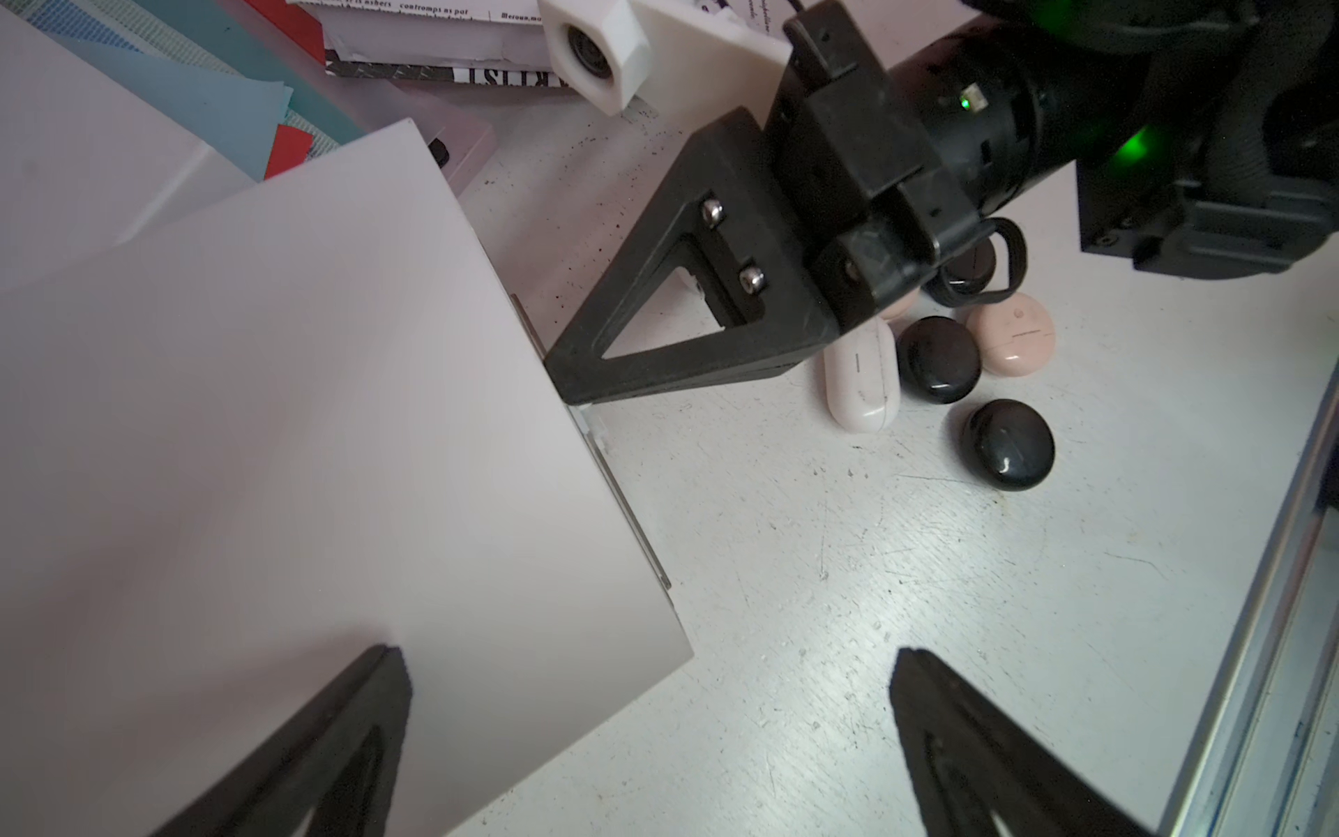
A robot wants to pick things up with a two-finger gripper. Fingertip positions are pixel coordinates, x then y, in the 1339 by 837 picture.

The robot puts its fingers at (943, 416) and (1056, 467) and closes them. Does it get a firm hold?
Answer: Yes

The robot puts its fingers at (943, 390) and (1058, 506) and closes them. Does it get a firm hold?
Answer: No

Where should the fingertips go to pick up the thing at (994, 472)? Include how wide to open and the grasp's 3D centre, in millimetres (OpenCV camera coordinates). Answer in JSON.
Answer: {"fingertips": [[928, 442], [1070, 452]], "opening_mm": 87, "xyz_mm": [190, 20, 271]}

